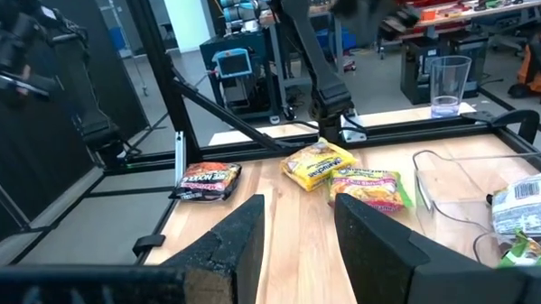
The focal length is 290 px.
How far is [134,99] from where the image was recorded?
322.1 cm

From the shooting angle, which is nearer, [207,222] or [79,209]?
[207,222]

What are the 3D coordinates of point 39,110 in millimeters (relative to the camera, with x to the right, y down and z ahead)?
(-1809, -325, 2254)

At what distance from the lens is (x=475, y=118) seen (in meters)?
0.679

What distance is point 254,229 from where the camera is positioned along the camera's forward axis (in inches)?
3.02

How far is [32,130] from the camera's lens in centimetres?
219.9

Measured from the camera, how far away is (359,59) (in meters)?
4.303

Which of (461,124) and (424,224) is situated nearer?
(424,224)

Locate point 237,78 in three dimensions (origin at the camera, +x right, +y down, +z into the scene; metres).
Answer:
(-0.309, -0.675, 2.702)

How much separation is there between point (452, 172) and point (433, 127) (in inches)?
6.91

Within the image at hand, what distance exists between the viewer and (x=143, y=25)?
1.973 feet

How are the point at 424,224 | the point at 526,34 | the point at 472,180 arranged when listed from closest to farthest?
the point at 424,224, the point at 472,180, the point at 526,34

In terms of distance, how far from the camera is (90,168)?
2.666 m

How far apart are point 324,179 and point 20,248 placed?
224.5cm

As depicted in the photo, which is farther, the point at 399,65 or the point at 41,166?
the point at 399,65

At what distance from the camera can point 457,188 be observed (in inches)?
20.87

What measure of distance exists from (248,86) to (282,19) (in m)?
2.170

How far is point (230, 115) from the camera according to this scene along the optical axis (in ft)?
2.288

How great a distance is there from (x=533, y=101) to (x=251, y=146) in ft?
8.902

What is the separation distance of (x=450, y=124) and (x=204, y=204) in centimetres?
60.9

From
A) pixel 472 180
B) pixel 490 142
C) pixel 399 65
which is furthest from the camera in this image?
pixel 399 65

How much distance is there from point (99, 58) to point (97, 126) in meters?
2.564

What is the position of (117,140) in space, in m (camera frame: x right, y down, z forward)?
(-0.412, -0.031, 0.781)
